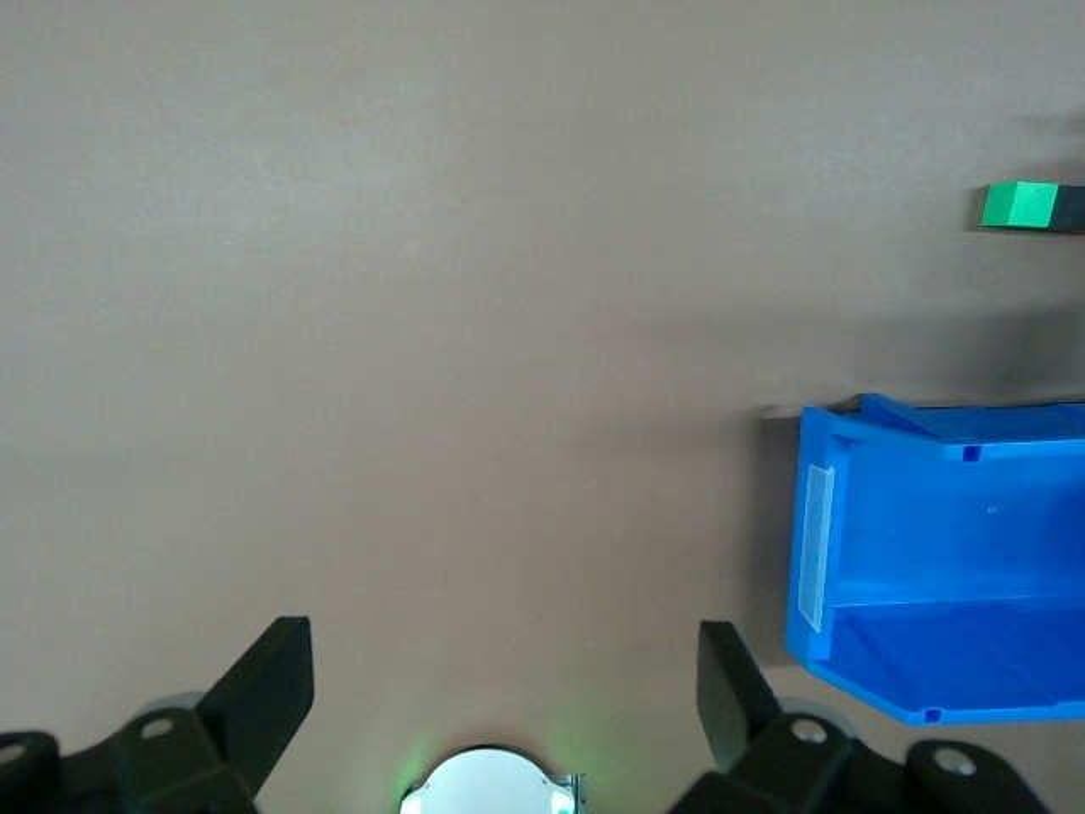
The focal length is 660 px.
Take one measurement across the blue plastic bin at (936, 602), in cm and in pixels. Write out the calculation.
Physical size: about 25.9 cm
Edge pixels: (935, 409), (935, 721)
Apparent size = 721 - 409 = 312 px
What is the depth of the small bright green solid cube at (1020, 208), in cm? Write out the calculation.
Physical size: about 3.7 cm
Edge pixels: (1020, 182), (1020, 228)
Apparent size = 228 - 182 = 46 px
Depth = focal length * physical size / apparent size = 660 * 3.7 / 46 = 53.1 cm
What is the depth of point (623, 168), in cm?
55.7
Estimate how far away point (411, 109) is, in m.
0.543
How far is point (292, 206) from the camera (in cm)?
56.1
